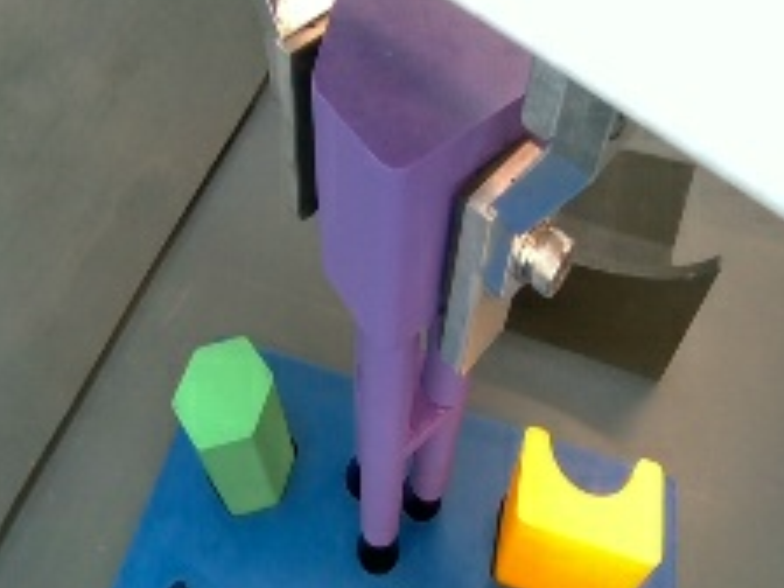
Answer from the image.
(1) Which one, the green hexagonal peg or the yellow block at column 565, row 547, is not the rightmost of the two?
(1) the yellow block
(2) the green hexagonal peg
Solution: 2
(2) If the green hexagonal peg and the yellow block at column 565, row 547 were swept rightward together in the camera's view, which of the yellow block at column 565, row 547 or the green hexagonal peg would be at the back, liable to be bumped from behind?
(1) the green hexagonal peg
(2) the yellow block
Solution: 1
